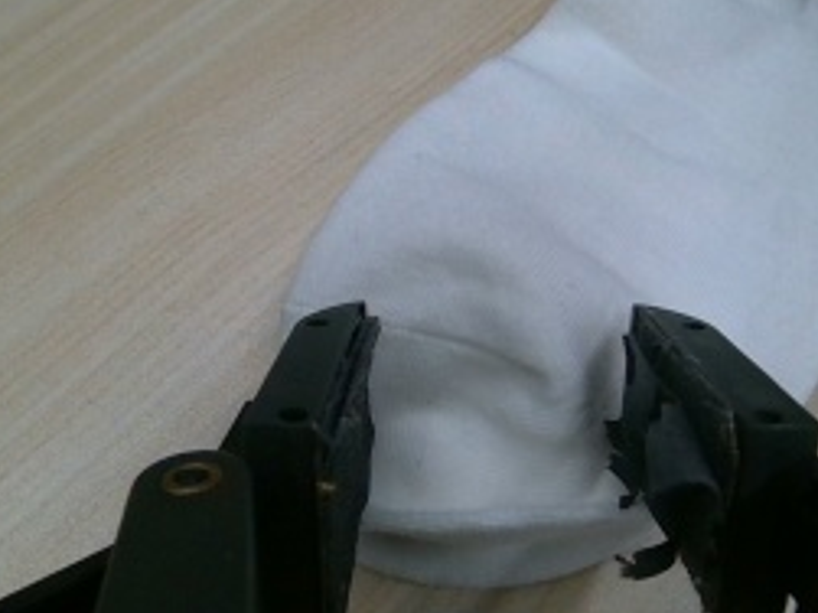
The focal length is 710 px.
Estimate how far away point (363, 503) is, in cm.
8.3
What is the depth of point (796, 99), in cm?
14.8
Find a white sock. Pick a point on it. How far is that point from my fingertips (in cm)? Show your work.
Where the fingertips would meet: pixel (500, 376), depth ≈ 11.4 cm
White sock: pixel (672, 161), depth ≈ 13.1 cm
Forward = object depth − fingertip depth = 13.1 − 11.4 = 1.7 cm
Right of the fingertips ≈ 3.4 cm
Down from the fingertips ≈ -3.9 cm
Distance = √(forward² + right² + down²) = √(1.7² + 3.4² + (-3.9)²) = 5.4 cm
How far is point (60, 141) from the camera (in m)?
0.137
